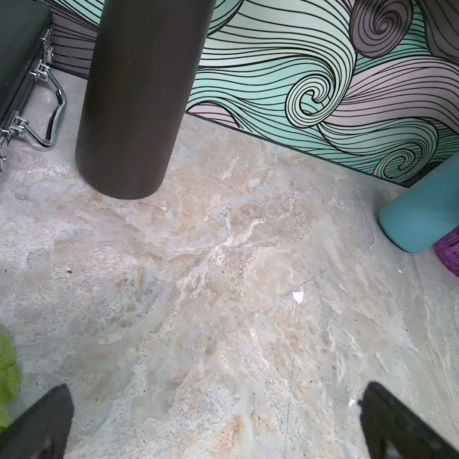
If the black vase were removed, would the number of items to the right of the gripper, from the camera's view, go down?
No.

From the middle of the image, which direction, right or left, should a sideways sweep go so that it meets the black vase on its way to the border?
Left.

